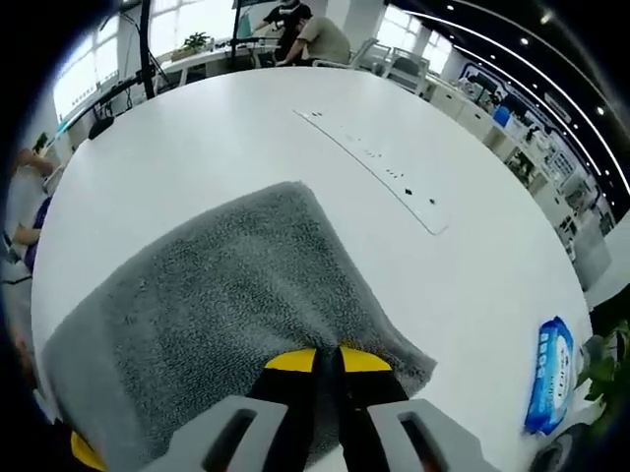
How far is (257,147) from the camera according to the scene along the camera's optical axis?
216 mm

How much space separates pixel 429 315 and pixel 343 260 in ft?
0.290

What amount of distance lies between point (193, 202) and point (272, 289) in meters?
0.121

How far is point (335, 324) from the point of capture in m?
0.112

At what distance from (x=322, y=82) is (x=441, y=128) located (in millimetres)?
335

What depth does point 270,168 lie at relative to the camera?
0.199 m

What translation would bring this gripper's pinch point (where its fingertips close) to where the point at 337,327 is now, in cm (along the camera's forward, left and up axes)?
(-1.7, 0.4, 1.2)

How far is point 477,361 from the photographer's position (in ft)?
0.430

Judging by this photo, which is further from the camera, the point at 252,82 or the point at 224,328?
the point at 252,82

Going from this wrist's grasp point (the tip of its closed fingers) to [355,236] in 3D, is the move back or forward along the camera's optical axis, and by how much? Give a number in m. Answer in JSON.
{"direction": "forward", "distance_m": 0.046}

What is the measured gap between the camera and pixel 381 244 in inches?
6.85

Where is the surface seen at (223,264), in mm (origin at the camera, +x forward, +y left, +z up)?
(122, 63, -8)

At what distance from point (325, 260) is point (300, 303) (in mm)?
32

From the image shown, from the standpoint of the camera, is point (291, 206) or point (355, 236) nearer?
point (291, 206)

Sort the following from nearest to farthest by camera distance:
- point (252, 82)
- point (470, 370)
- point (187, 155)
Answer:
point (470, 370) → point (187, 155) → point (252, 82)

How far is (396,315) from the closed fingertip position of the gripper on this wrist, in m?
0.046

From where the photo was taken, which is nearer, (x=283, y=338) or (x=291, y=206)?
(x=283, y=338)

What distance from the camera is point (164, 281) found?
109mm

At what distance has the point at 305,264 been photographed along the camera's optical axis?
0.129m

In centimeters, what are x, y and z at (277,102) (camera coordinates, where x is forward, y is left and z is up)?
(29.7, 8.4, 26.6)

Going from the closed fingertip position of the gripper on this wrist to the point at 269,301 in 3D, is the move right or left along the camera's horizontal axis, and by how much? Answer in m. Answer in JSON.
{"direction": "left", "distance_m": 0.043}

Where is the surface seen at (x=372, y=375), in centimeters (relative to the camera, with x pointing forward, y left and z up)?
(7.7, -2.1, -5.4)

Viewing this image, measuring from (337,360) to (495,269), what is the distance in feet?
0.740

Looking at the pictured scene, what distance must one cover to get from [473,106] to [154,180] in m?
2.333

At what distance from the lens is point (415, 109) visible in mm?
439

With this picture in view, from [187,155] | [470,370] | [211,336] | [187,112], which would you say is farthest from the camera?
[187,112]

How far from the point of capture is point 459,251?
7.48 inches
